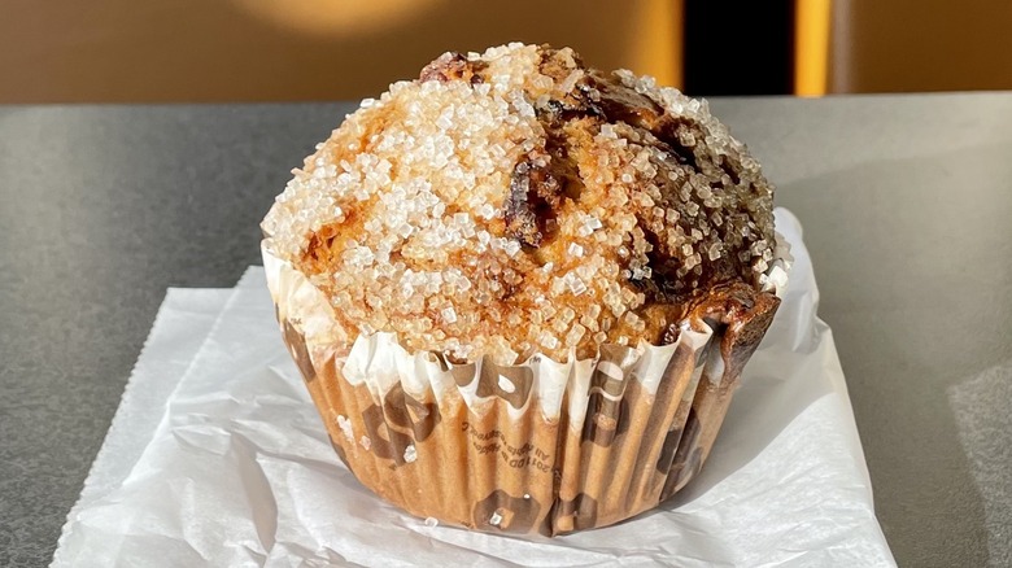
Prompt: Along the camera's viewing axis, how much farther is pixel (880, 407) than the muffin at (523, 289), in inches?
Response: It's 2.7 in deeper.

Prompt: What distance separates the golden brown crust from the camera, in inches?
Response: 11.8 in, roughly.

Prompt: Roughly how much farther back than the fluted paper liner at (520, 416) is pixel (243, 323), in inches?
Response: My estimate is 3.4 in.

